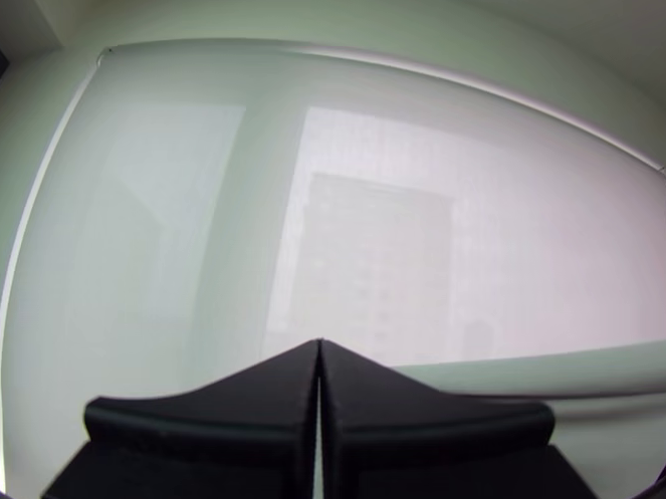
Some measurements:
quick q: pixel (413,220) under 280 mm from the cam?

No

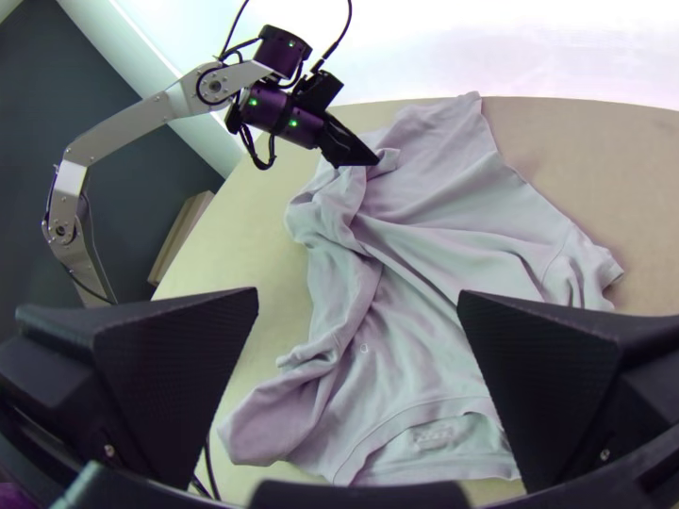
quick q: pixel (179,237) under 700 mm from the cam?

No

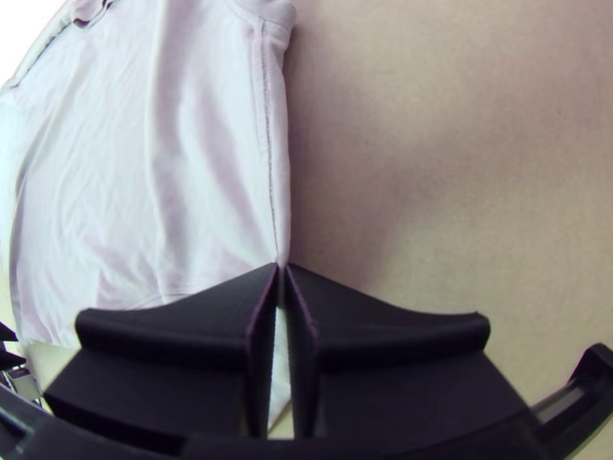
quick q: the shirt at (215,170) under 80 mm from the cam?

No

